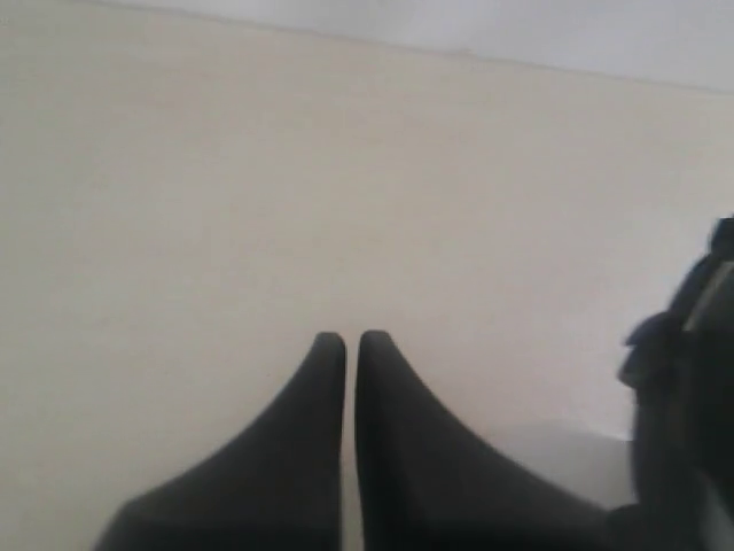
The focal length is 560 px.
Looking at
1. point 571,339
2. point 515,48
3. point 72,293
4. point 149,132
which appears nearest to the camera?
point 72,293

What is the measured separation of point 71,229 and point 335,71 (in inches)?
9.90

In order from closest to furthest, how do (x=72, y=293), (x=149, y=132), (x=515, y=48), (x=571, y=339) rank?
(x=72, y=293), (x=149, y=132), (x=571, y=339), (x=515, y=48)

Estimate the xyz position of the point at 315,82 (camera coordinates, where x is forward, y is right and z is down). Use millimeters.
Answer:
(473, -41, -140)

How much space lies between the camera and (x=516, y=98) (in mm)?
576

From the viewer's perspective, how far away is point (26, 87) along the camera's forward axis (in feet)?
1.209

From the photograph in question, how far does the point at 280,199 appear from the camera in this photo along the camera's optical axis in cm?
41.3

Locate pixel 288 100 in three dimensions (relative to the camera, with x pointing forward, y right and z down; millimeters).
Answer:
(453, -61, -120)

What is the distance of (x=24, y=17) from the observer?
38.8 cm

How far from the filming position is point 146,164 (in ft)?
1.249

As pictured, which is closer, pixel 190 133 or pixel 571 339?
pixel 190 133

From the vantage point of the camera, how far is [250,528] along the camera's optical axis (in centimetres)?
5.1

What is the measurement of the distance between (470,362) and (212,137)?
25.3 centimetres

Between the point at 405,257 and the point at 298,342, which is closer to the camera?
the point at 298,342

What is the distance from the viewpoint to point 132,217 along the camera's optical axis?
1.187 ft

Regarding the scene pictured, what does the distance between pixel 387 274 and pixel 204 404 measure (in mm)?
161

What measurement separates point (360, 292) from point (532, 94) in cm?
31.7

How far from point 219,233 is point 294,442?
0.323m

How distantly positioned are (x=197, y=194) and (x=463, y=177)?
23.3 cm

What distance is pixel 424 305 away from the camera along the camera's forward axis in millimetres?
429

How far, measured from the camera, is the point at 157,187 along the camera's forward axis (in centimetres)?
37.7

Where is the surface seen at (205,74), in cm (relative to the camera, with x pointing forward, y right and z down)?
(43.0, -12.0, -13.3)

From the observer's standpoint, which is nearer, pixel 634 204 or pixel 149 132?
pixel 149 132
